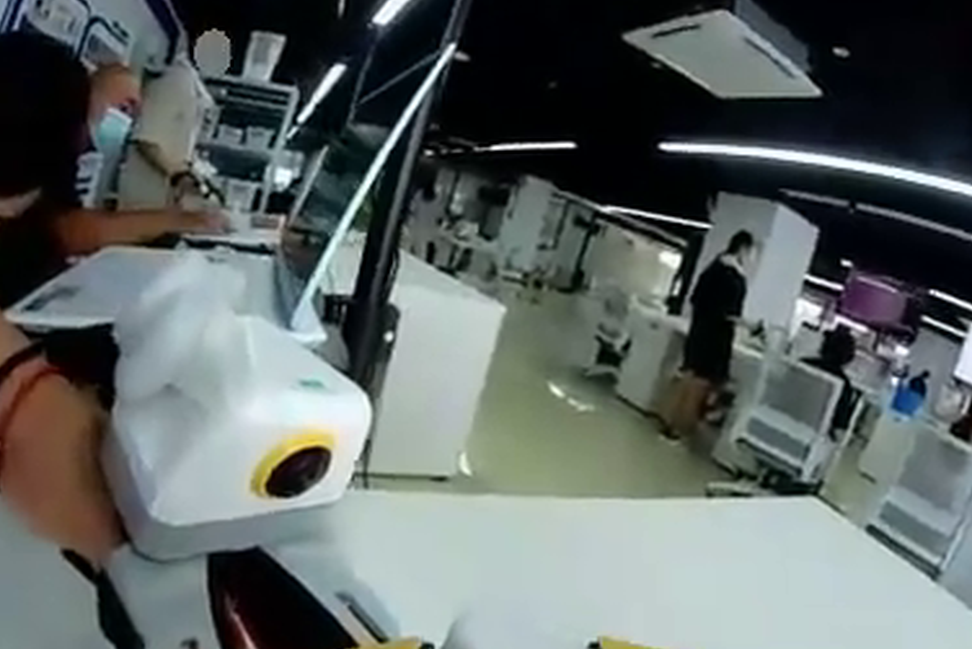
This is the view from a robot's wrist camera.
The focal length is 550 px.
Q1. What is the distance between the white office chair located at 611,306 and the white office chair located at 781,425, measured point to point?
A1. 96.3 inches

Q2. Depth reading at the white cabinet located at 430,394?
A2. 78.3 inches

